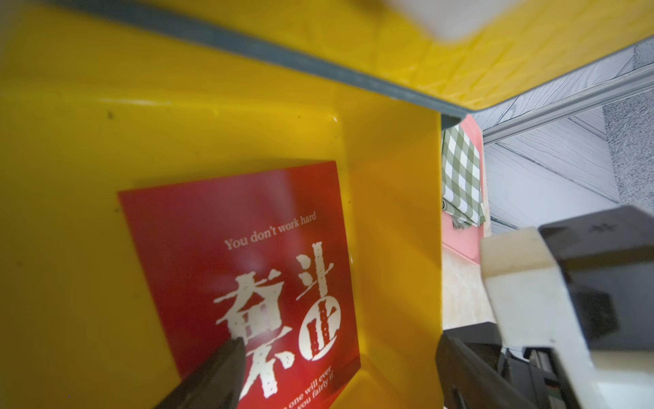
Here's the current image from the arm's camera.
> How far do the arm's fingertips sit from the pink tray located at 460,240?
Approx. 392 mm.
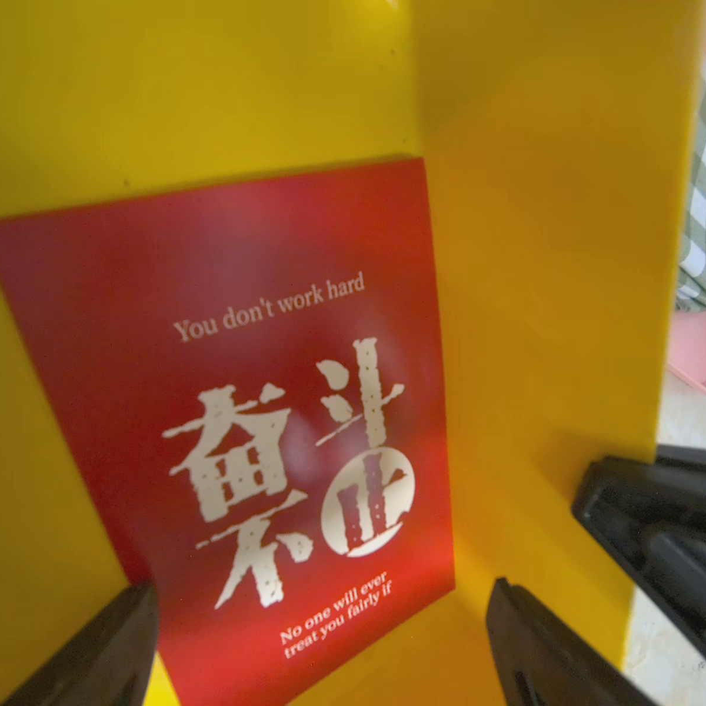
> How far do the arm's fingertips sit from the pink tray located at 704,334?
Approx. 436 mm.
